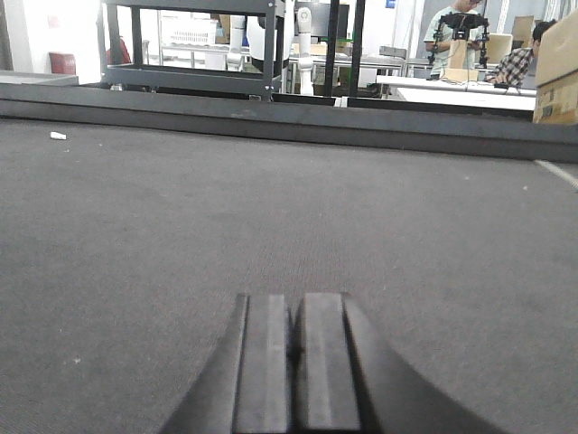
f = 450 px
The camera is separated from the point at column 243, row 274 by 45.2 cm.
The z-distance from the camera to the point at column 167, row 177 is 71.8 cm.
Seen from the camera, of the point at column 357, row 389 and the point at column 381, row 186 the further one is the point at column 381, row 186.
